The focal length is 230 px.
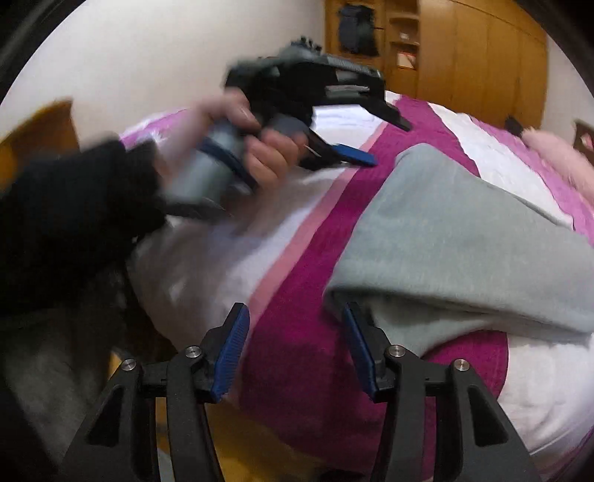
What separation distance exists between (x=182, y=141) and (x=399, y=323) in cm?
16.6

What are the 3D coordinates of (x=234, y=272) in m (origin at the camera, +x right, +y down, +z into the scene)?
(-0.044, 0.016, 0.156)

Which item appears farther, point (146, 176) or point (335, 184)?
point (335, 184)

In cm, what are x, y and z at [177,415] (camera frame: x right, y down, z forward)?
(-3.3, 4.6, 4.4)

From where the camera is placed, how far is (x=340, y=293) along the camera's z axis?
12.3 centimetres

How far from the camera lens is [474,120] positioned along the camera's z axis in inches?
33.09

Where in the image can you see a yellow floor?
(237, 445)

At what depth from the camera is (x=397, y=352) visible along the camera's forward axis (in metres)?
0.07

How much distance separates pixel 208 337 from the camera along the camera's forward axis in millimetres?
86

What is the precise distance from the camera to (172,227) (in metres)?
0.19

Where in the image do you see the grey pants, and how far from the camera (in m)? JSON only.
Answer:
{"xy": [464, 241], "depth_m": 0.136}

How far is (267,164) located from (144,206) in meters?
0.08

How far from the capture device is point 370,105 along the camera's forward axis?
14.4cm

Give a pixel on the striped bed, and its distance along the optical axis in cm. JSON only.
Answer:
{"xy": [297, 352], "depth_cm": 12.0}

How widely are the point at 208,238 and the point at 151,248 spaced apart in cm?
6.4

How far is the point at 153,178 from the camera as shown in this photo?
105mm

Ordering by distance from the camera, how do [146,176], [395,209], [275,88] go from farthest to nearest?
1. [395,209]
2. [275,88]
3. [146,176]

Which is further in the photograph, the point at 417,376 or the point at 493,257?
the point at 493,257

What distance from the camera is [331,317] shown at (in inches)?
5.07

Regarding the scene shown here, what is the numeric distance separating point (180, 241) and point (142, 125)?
0.59 metres
